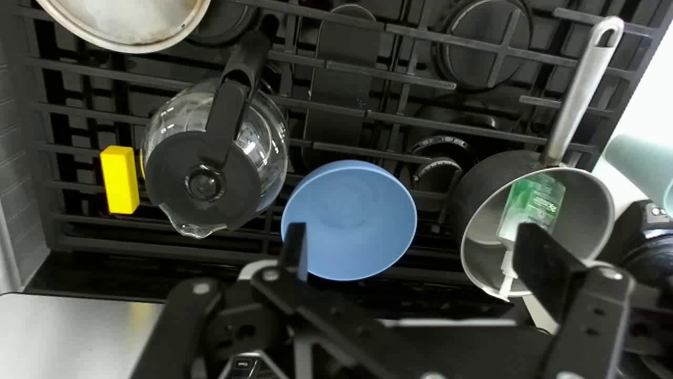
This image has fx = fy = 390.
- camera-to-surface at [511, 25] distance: 44 centimetres
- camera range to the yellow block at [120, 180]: 47 centimetres
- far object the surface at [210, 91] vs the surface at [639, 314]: the surface at [210, 91]
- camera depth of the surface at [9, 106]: 56 centimetres
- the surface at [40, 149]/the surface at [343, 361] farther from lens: the surface at [40, 149]
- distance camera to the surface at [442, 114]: 50 centimetres
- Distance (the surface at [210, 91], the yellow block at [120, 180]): 19 centimetres
